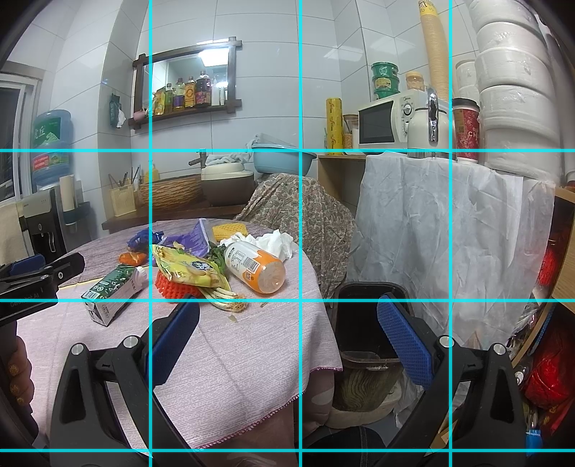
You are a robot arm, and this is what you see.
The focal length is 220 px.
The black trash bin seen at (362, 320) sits 0.640 m from the camera.
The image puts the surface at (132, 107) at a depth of 1.041 m.
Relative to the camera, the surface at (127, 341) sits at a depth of 0.061 m.
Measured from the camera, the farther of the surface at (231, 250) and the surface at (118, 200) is the surface at (118, 200).
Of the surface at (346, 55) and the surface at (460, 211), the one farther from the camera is the surface at (346, 55).
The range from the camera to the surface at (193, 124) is 1.204 m.
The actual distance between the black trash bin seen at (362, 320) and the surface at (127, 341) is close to 0.695 m.
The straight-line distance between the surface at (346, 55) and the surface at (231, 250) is 1.513 m.
